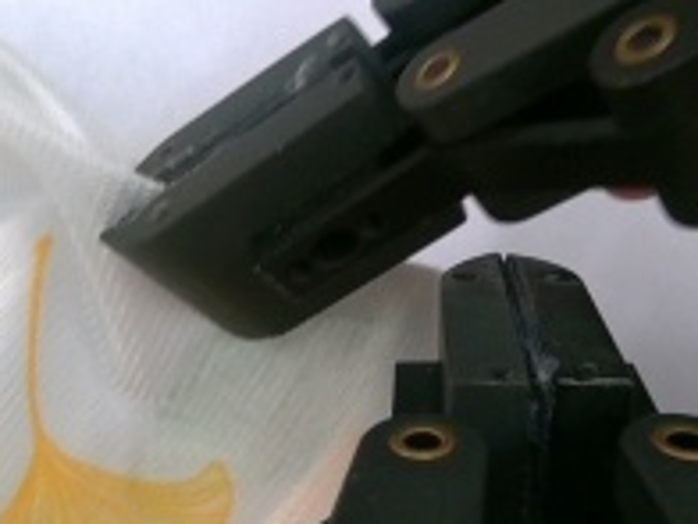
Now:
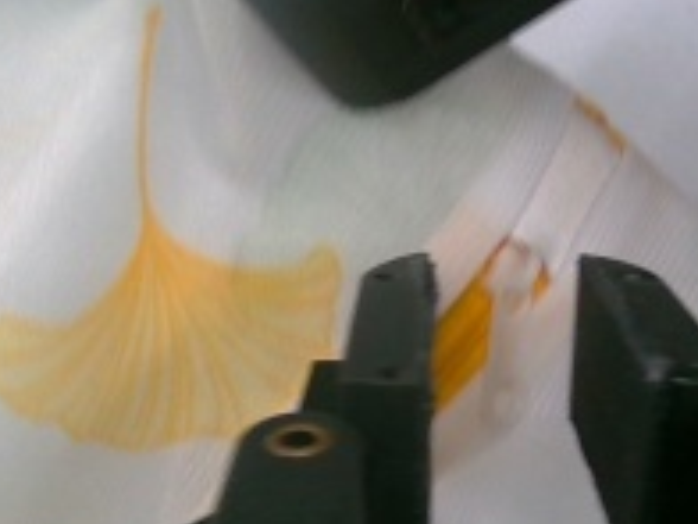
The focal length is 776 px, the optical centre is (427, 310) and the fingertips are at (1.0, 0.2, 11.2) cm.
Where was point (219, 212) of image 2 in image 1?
[111, 425]
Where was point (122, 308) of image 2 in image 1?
out of view
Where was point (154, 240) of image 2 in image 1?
[48, 455]
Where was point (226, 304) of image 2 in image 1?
[123, 514]
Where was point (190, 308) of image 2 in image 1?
[86, 519]
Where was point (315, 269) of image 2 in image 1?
[209, 481]
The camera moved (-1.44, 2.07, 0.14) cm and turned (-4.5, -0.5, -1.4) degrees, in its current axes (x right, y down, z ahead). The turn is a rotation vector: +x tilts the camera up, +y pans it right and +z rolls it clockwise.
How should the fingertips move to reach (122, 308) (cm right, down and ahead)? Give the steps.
Same point in image 1: out of view, so can't triangulate
Estimated depth ≈ 12.9 cm
Right of the camera = (x - centre x) × depth / focal length = (122 - 427) × 12.9 / 776 = -5.1 cm
Down from the camera = (y - centre y) × depth / focal length = (308 - 310) × 12.9 / 776 = 0.0 cm
From the fingertips = (right, down, depth) - fingertips = (-5.1, 0.0, 12.9) - (1.0, 0.2, 11.2) = (-6.1, -0.2, 1.7) cm
Between the fingers? no
